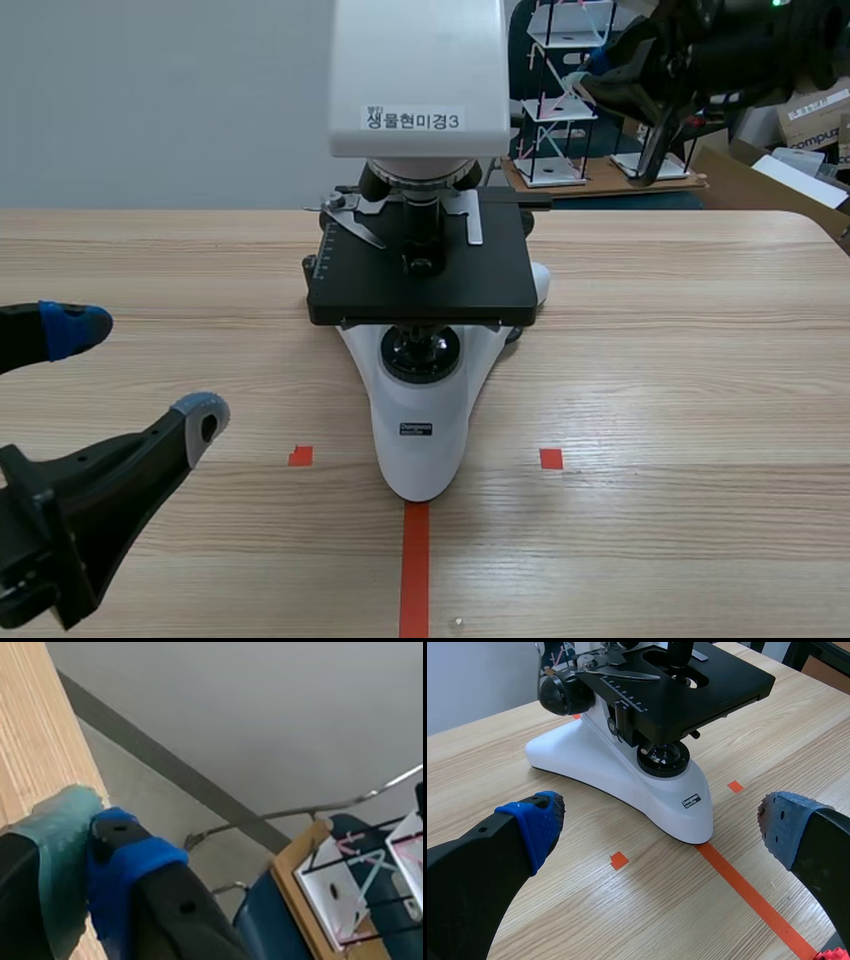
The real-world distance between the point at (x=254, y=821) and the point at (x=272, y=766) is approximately twenty-two centimetres.
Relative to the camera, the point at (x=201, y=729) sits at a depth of one hundred forty-three centimetres.
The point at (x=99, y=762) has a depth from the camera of one hundred forty-six centimetres.
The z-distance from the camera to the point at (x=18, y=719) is forty-two centimetres.
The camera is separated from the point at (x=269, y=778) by one hundred forty-nine centimetres.
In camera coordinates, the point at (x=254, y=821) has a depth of one hundred sixty-three centimetres.
